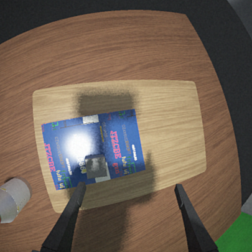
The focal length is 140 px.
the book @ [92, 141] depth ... 26 cm
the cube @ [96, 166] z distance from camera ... 22 cm
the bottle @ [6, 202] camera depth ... 13 cm
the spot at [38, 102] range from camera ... 24 cm
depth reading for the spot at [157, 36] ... 33 cm
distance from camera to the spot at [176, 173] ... 32 cm
